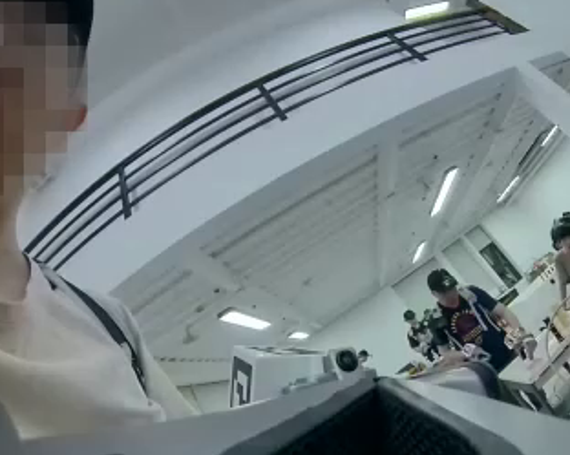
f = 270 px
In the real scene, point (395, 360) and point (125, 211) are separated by 5.00 meters, point to point.
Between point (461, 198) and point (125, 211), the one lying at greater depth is point (461, 198).
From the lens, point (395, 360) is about 4.74 meters away.
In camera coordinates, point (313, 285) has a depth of 4.25 meters.
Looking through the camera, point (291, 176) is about 1.97 meters away.
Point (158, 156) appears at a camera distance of 2.61 meters.
